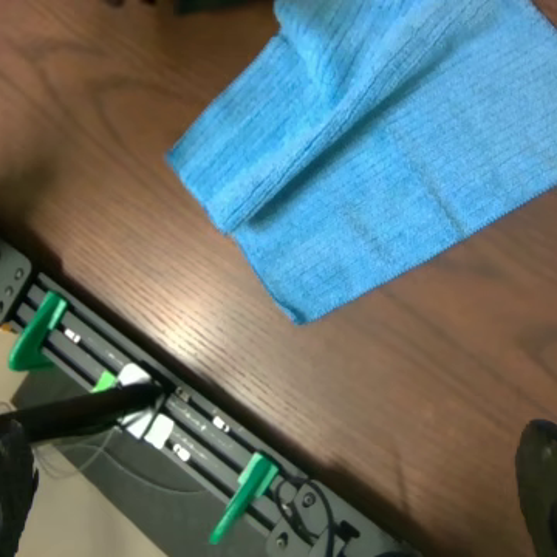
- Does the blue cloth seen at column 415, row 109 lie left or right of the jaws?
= right
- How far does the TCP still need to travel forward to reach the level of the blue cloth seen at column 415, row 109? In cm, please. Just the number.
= 35.3
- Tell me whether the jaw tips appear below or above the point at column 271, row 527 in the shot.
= above
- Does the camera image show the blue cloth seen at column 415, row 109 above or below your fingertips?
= above
